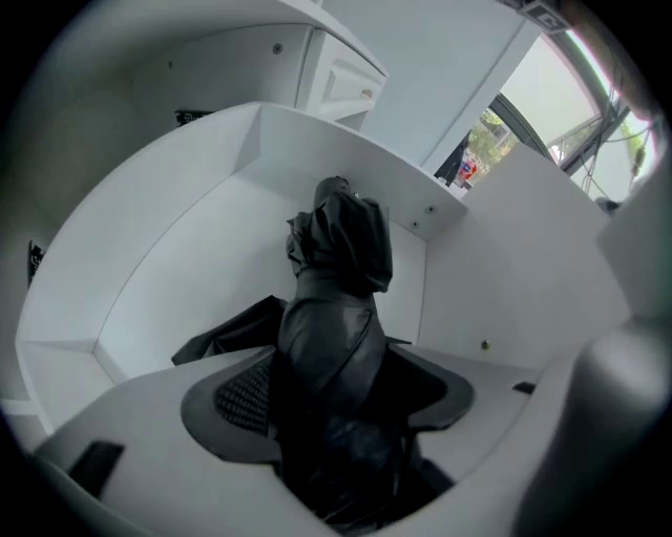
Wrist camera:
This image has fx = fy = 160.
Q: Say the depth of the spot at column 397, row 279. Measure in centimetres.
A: Somewhere near 18 centimetres.
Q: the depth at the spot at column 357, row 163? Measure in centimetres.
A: I'd estimate 17 centimetres.
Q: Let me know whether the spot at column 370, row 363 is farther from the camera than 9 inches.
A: No.
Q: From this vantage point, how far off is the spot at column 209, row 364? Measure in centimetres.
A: 7 centimetres, roughly.
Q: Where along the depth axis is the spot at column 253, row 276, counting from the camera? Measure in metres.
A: Depth: 0.13 metres.
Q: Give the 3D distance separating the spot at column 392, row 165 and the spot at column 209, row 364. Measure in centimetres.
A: Close to 24 centimetres.
